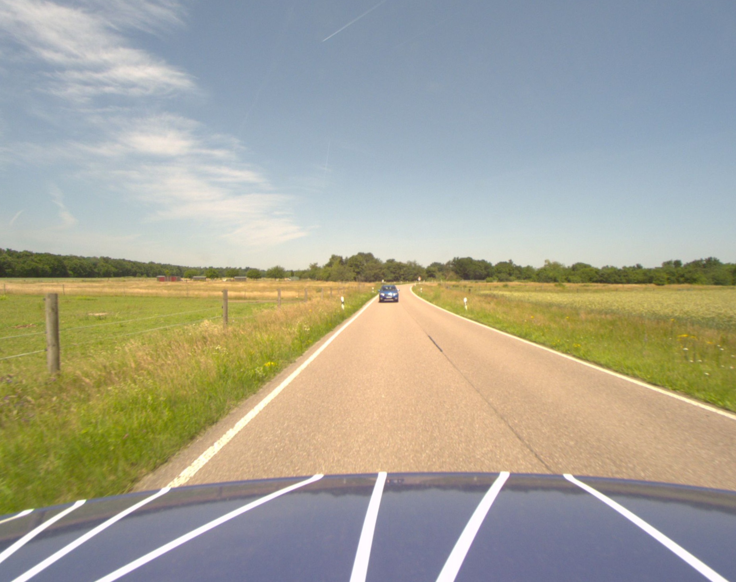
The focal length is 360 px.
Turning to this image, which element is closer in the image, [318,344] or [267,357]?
[267,357]

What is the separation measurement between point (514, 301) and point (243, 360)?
27.9m

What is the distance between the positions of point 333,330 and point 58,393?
28.6ft

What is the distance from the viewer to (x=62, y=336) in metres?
11.4

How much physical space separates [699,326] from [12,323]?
25.6 meters

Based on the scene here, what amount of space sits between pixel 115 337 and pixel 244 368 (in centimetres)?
668

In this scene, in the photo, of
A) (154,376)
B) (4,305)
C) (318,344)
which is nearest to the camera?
(154,376)

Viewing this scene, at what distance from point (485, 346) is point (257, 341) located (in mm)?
6186

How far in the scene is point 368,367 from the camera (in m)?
7.44

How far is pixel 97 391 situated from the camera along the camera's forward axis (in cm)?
527

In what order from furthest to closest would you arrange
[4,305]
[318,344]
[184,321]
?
[4,305] → [184,321] → [318,344]

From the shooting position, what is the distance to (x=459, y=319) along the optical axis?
60.8 feet

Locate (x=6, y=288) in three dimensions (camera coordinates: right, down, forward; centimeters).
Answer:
(-3616, -27, 3789)

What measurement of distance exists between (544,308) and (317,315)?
14.9m

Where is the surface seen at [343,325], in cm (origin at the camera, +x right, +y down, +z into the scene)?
(-102, 147, 1560)

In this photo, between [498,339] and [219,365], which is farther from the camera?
[498,339]

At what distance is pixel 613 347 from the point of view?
9030mm

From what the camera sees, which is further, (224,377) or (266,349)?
(266,349)

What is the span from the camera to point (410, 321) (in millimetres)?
16634

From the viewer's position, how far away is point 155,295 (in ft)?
126

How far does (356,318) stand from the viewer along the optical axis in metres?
18.8

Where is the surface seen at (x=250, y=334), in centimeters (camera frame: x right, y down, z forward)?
(-334, 124, 1048)

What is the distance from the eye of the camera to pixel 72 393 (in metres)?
4.98
